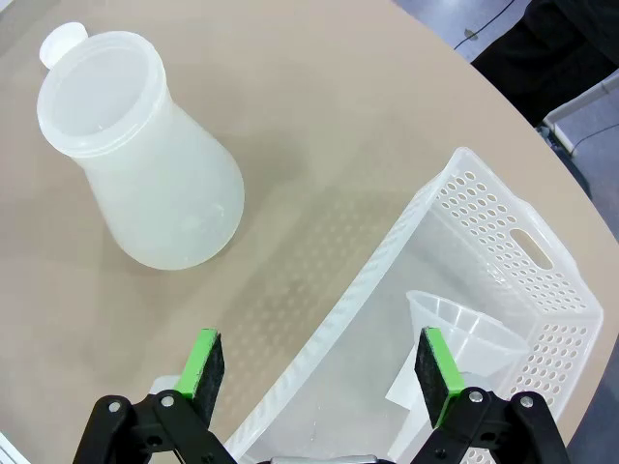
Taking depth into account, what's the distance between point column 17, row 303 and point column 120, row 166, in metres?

0.226 m

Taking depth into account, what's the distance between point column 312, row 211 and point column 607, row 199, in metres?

2.144 m

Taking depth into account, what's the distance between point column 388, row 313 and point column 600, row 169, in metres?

2.130 m

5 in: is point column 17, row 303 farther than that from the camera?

yes

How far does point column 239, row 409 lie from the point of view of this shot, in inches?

9.5 in

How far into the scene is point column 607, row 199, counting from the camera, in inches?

59.6 in

